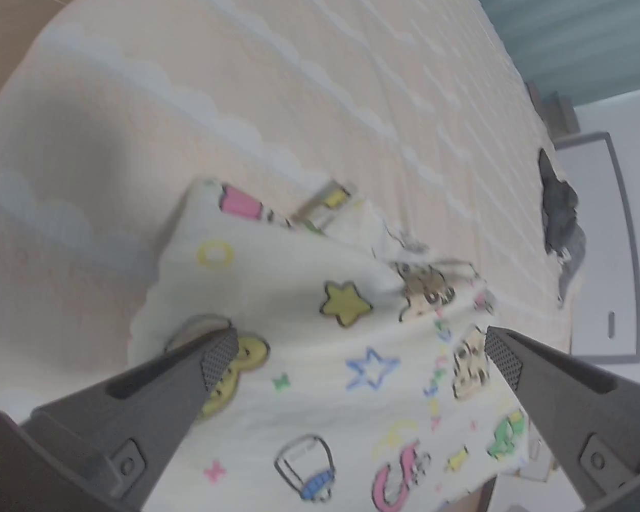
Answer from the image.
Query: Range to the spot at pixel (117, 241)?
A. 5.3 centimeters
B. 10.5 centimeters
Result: B. 10.5 centimeters
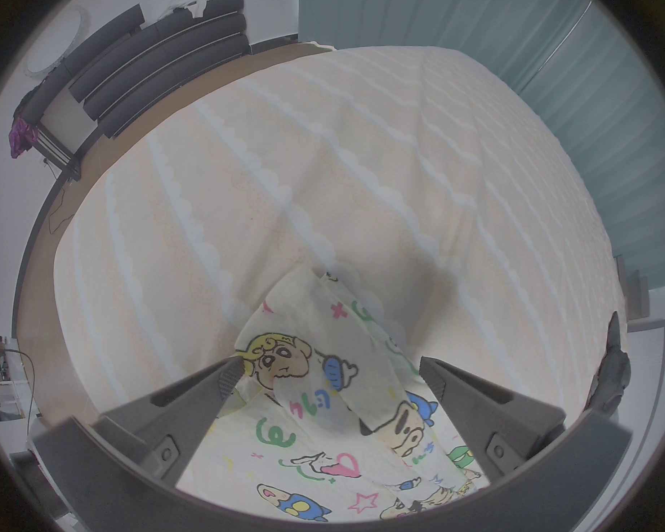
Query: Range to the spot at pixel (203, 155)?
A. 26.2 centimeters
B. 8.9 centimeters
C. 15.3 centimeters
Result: C. 15.3 centimeters
